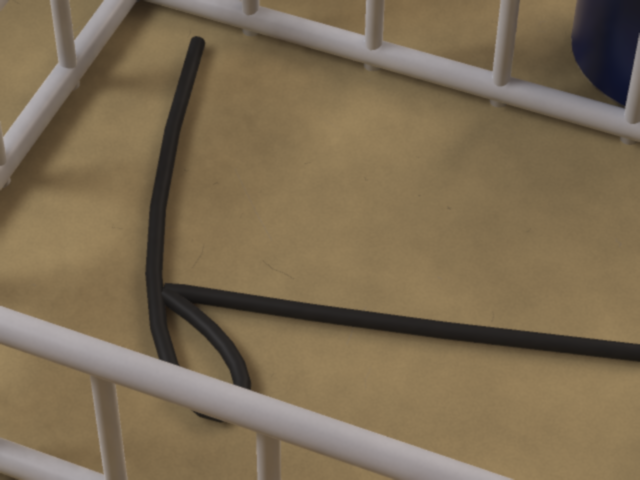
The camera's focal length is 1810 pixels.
* **straight-line distance point (154, 347) to point (74, 49) (inches):** 4.8
* **range point (85, 103) to point (519, 264) (inches):** 6.4
* **depth at point (154, 347) (inches):** 21.9
* **point (21, 334)-to-point (74, 49) depth gap (inches):** 6.1
